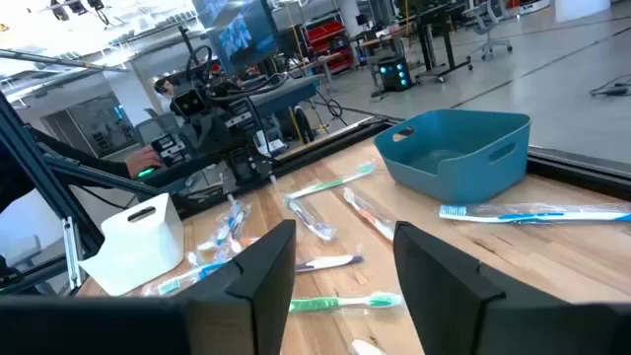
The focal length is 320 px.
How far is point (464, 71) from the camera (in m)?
4.331
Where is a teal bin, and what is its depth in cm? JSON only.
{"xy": [430, 152], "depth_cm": 56.1}
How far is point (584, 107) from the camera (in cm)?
238.8
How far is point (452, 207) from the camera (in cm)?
39.9
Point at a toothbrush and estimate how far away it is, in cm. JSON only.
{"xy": [382, 300], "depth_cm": 30.9}
